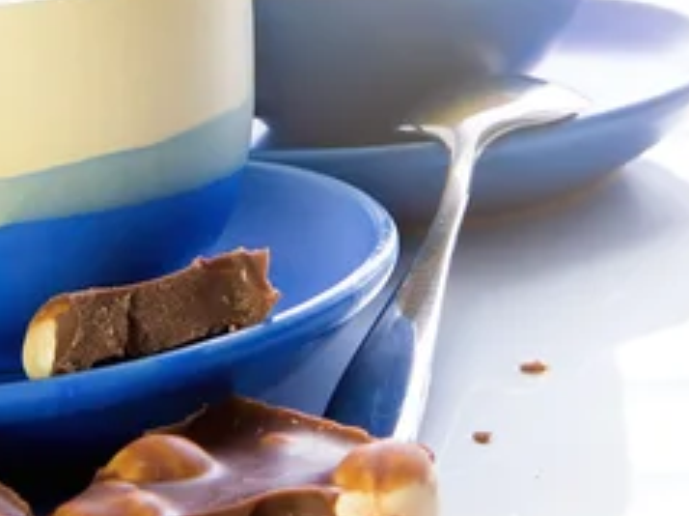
distance camera the chocolate bar piece seen at (244, 502)
Roughly is fine. around 579 mm
Can you estimate how far the metal spoon seen at (424, 282) is from the blue saucer seen at (568, 152)? Roughly is fine. around 68 mm
Can you tell how far the blue saucer seen at (568, 152) is from the camera? Roughly is fine. around 709 mm
Find the depth of the metal spoon. Roughly is fine. around 652 mm
